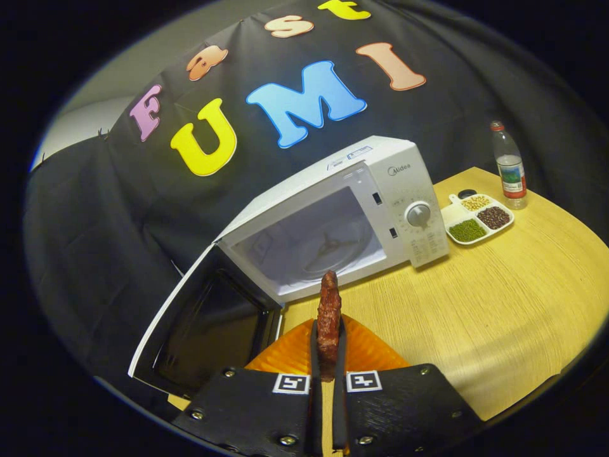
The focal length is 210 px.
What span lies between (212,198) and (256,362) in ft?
2.677

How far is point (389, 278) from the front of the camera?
0.349 metres

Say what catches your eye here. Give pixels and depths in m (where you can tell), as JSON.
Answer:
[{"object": "orange plate", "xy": [290, 355], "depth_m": 0.087}, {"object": "food", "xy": [329, 314]}, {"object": "microwave", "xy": [328, 213]}]

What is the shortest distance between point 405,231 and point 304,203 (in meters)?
0.159

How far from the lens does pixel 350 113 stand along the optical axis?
0.580 m

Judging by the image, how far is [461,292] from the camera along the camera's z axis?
0.756 ft

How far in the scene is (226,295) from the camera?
329mm

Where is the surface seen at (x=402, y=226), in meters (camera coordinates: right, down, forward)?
(0.144, -0.004, 0.282)

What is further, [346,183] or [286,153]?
[286,153]

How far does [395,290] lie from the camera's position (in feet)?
1.047

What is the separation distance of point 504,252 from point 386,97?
2.087ft

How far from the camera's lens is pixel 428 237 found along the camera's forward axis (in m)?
0.288

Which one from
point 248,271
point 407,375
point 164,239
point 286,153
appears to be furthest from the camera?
point 164,239

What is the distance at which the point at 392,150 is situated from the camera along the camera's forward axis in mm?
232

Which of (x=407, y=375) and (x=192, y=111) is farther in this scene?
(x=192, y=111)

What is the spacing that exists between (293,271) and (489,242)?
1.395 ft

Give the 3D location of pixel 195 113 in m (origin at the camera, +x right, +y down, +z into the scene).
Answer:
(-0.465, -0.540, 0.636)

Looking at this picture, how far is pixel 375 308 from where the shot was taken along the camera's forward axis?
309mm
